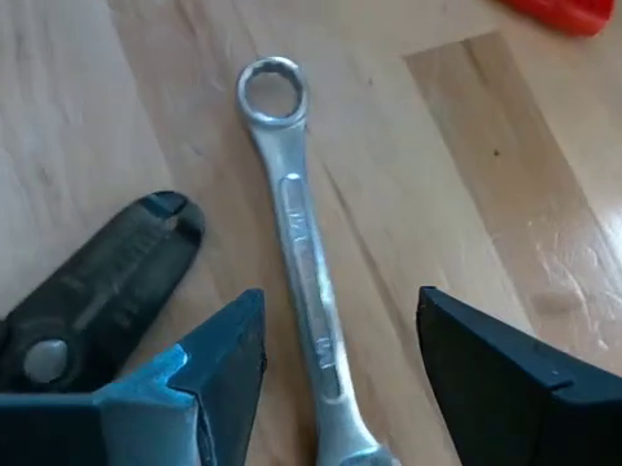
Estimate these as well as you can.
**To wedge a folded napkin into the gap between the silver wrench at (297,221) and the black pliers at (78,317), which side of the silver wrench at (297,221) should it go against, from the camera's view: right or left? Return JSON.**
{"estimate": "left"}

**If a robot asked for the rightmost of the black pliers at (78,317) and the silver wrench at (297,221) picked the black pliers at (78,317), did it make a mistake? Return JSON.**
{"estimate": "yes"}

